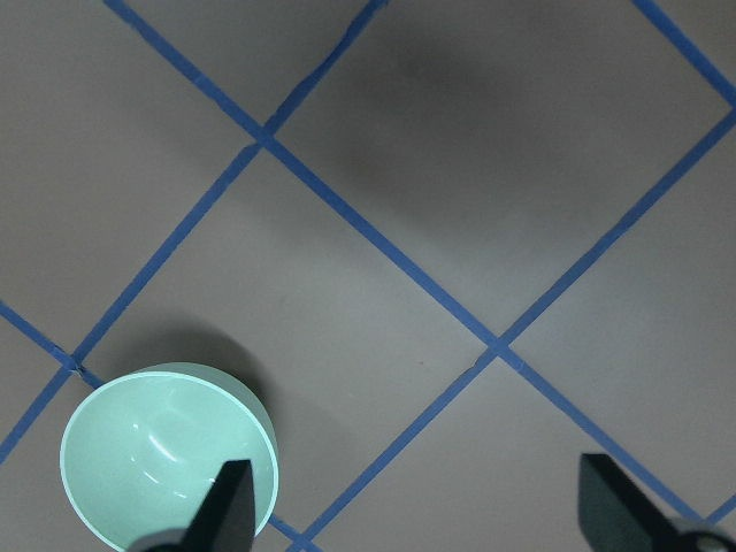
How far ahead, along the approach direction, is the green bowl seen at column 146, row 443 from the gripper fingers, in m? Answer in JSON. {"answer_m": 0.237}
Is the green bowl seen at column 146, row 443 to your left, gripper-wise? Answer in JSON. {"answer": true}
